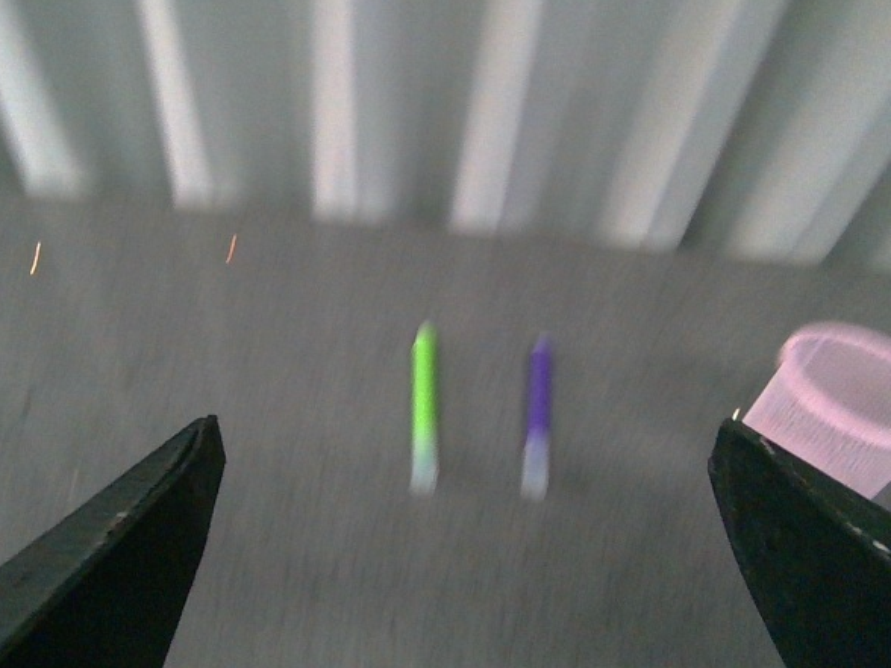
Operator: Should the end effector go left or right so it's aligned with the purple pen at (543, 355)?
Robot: Right.
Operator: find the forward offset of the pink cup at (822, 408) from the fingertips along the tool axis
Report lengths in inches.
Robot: 7.2 in.
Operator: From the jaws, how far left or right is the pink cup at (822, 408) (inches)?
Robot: 8.7 in to the right.
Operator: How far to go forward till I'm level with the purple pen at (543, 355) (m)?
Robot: 0.324 m.
